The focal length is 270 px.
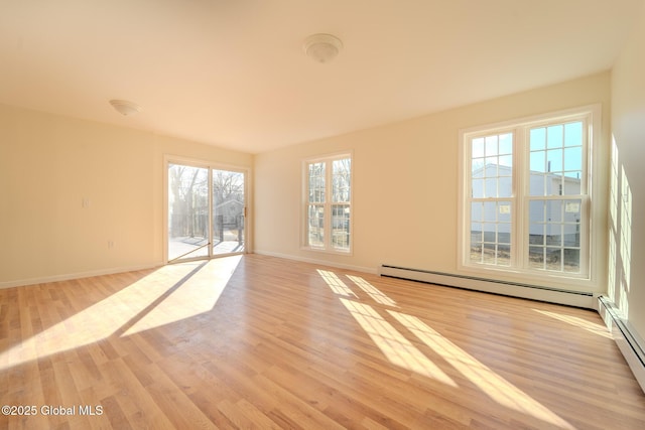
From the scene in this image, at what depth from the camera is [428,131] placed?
4.12 meters

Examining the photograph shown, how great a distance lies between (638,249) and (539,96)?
7.02 ft

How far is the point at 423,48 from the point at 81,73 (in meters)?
3.57

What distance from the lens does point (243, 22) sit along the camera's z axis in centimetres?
215

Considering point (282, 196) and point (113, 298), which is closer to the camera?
point (113, 298)

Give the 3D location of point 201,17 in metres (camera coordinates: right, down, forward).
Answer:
(-0.95, -1.55, 2.09)

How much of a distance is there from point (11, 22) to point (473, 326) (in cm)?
470

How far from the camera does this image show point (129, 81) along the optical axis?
3.06m

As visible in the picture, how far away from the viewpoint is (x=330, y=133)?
518cm

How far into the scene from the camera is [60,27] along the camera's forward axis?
7.18ft

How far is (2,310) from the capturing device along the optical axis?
9.57ft

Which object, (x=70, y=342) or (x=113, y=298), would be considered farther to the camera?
(x=113, y=298)

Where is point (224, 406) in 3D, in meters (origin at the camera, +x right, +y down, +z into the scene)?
(-0.55, 1.08, 1.50)

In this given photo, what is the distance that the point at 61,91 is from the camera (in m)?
3.33

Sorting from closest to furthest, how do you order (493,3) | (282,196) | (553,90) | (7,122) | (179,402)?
(179,402) → (493,3) → (553,90) → (7,122) → (282,196)

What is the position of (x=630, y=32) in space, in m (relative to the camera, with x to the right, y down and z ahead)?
(2.61, -1.54, 2.26)

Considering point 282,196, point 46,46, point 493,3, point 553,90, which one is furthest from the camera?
point 282,196

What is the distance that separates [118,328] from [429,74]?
4067mm

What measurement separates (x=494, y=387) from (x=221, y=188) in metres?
6.07

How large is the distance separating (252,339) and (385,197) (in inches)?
125

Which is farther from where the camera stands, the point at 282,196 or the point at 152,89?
the point at 282,196

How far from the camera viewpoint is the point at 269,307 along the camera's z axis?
119 inches

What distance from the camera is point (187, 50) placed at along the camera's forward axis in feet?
8.26
